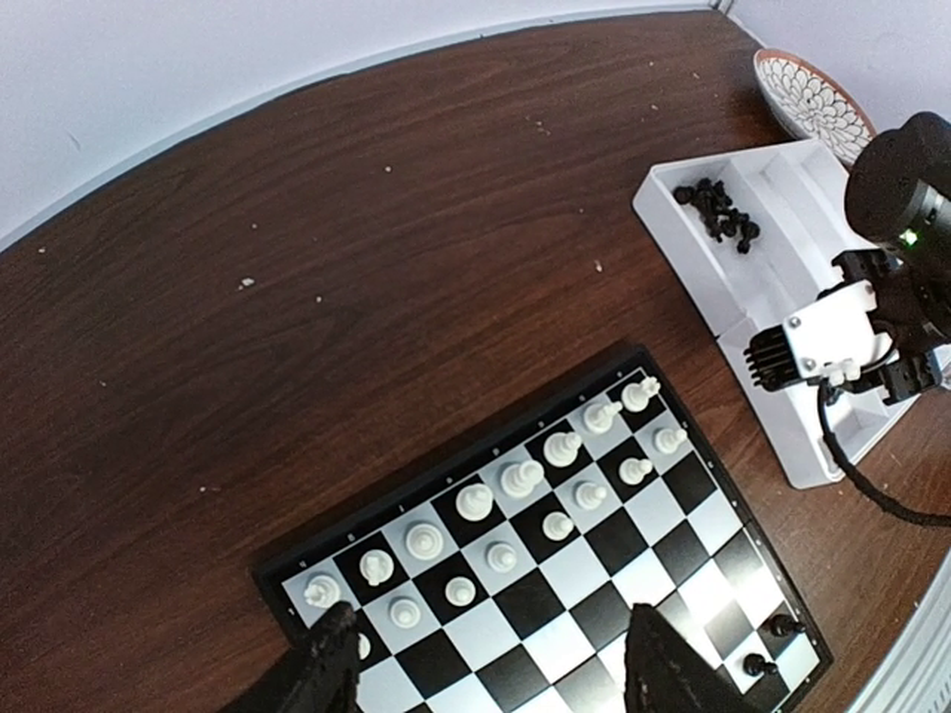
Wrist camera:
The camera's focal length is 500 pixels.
Measured against the claw, the black chessman seen at <754, 664> lies right.
The arm's lateral step to align the jaws with the board seen at <675, 542> is 11.2cm to the right.
Only counting the approach direction, the black chessman seen at <754, 664> is forward of the fingertip plane by 9.2cm.
